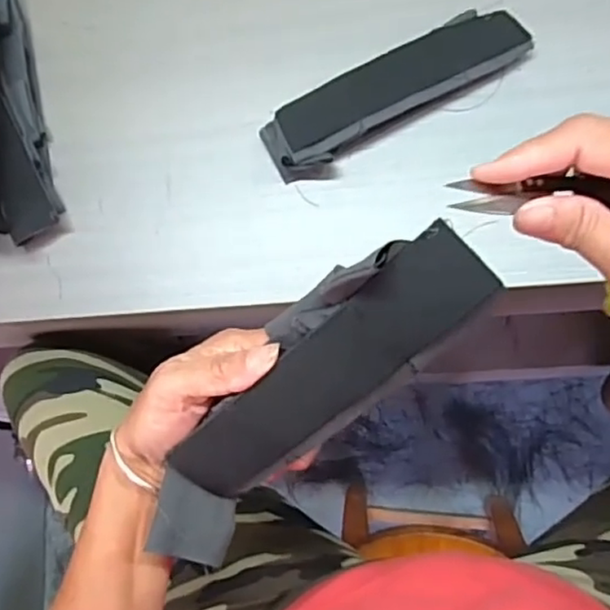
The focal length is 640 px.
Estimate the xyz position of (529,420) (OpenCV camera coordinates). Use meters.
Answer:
(0.389, 0.209, 1.112)

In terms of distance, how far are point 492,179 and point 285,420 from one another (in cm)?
14.1

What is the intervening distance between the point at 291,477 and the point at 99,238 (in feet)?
2.49

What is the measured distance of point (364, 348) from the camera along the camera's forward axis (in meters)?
0.28

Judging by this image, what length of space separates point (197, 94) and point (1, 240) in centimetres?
19.6

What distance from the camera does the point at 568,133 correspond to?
25.6 centimetres

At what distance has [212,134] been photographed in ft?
1.69

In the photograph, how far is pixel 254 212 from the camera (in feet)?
1.60

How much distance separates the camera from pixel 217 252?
486mm

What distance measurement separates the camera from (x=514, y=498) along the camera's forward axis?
1.10 metres

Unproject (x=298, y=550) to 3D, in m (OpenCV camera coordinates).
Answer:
(-0.006, 0.202, 0.503)

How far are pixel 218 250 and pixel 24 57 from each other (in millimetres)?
230

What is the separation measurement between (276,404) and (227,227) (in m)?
0.22

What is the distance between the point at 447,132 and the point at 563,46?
0.11 meters

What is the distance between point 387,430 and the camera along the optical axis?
45.54 inches

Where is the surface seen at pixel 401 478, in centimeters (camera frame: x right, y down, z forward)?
(17.0, 31.6, 112.2)

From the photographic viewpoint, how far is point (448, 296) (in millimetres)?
274

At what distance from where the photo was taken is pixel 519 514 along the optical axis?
1.09 m
